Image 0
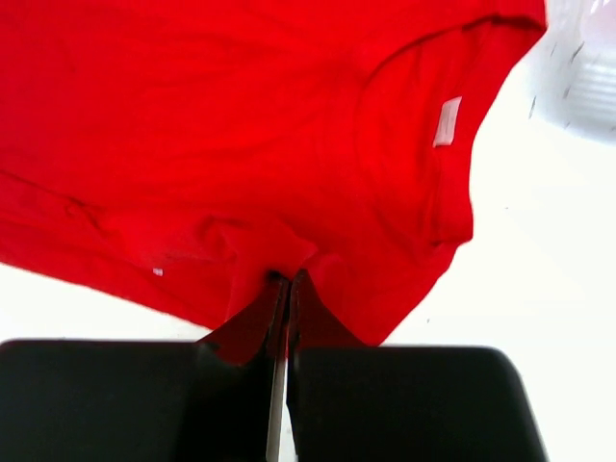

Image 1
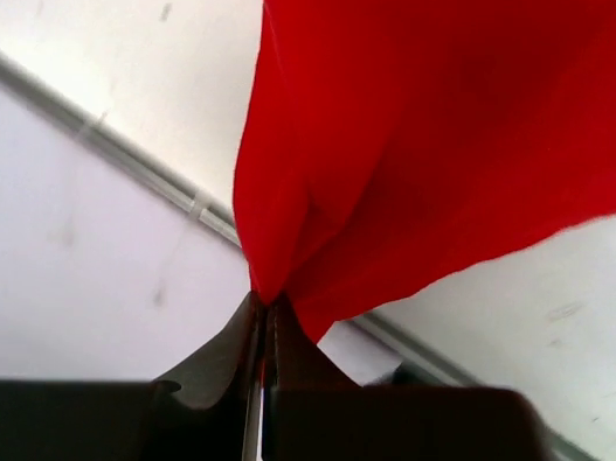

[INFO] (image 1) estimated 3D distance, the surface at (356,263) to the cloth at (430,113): 0.055 m.
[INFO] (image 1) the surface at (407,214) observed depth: 0.158 m.
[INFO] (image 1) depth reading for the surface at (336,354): 0.239 m.
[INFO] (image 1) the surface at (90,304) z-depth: 0.305 m.
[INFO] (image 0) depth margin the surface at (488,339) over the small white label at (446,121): 0.050 m.
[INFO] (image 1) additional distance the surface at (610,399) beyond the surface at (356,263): 0.034 m.
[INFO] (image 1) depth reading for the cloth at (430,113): 0.143 m.
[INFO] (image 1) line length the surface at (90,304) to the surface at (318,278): 0.214 m.
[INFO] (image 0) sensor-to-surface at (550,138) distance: 0.258 m.
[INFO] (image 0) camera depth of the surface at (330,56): 0.235 m.
